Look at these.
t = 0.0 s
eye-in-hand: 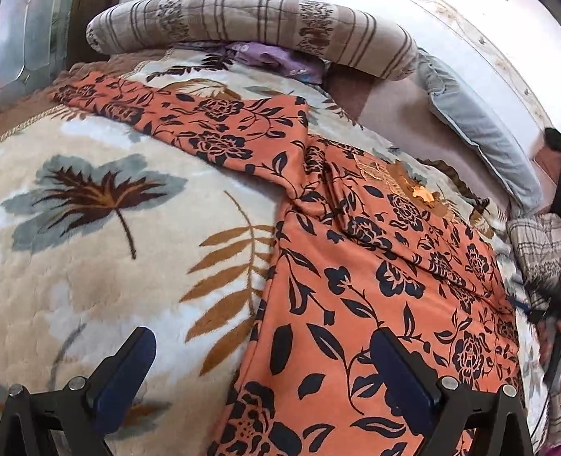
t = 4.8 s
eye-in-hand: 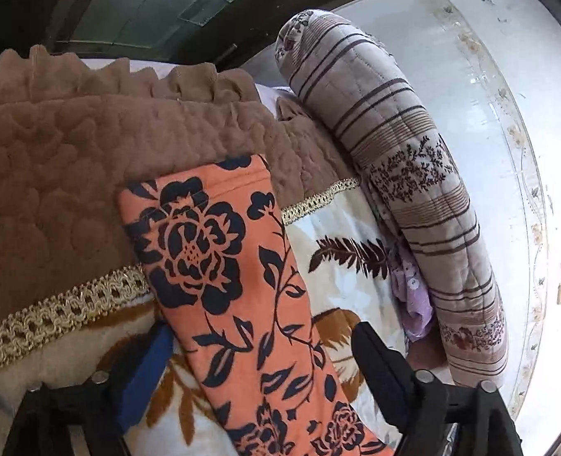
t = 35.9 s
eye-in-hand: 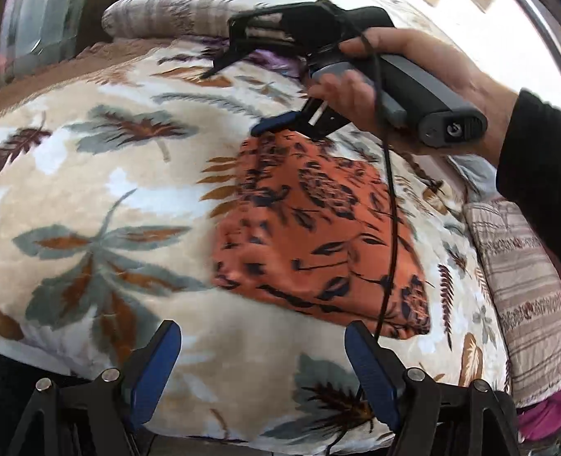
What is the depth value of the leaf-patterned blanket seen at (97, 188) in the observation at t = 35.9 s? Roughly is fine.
7 inches

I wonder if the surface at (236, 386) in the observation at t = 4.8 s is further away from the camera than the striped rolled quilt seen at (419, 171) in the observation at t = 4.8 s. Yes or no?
no

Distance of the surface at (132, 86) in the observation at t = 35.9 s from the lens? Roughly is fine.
12 inches

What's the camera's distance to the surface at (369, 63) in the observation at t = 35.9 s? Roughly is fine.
6 inches

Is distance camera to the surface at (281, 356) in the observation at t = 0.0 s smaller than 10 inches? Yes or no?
yes

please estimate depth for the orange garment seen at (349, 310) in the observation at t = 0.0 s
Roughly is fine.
7 inches

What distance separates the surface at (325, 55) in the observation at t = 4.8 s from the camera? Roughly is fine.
10 inches

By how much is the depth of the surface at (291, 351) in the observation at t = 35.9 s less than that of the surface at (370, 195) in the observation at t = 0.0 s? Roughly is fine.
5 inches

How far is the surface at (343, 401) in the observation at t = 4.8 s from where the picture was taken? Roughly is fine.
8 inches

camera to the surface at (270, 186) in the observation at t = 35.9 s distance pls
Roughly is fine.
8 inches

